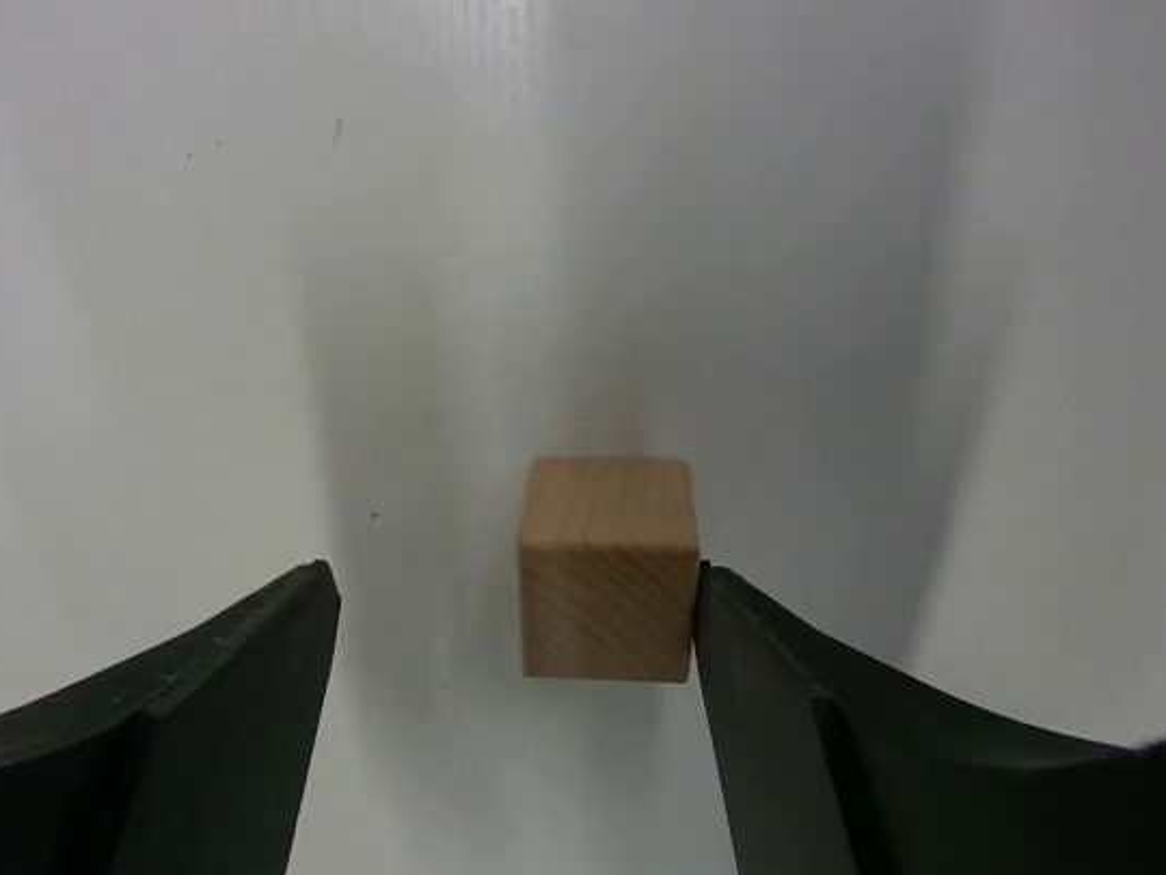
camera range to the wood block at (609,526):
14.0 cm
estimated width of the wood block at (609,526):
2.9 cm
